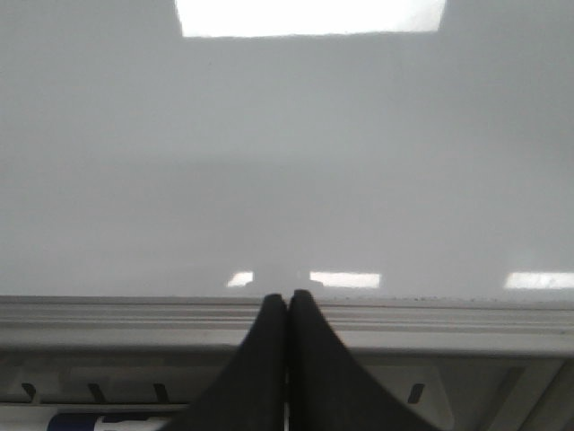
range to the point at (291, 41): 0.189 m
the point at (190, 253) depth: 0.184 m
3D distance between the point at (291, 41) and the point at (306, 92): 0.022 m
